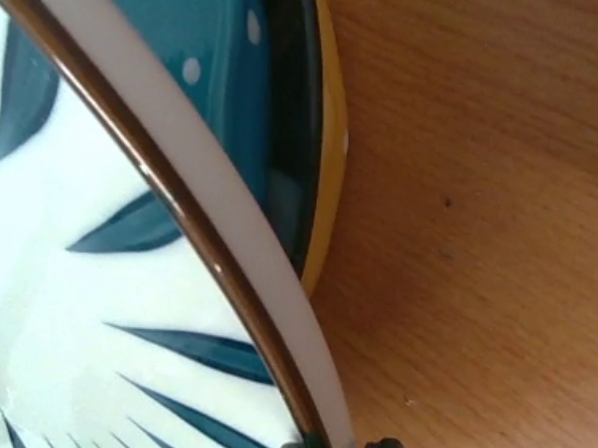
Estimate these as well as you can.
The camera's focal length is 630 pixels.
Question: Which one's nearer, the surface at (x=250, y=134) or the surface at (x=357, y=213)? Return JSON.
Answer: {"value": "surface at (x=250, y=134)"}

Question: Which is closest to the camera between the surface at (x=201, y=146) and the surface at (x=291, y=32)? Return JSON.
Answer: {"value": "surface at (x=201, y=146)"}

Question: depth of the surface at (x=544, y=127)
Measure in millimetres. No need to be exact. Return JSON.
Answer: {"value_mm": 141}

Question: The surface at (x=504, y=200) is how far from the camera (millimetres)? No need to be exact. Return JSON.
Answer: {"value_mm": 147}

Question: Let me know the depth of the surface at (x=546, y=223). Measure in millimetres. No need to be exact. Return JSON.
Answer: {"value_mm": 140}

